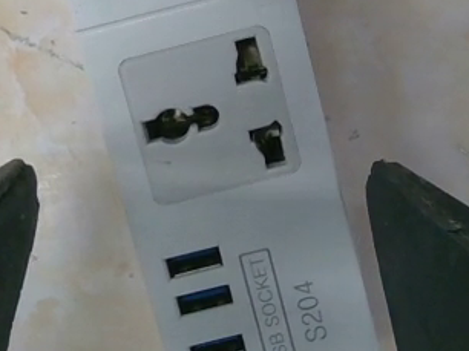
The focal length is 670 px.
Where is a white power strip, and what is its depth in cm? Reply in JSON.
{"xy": [198, 69], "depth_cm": 14.6}
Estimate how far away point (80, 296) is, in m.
0.183
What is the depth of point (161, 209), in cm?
14.9
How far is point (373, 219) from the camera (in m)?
0.146
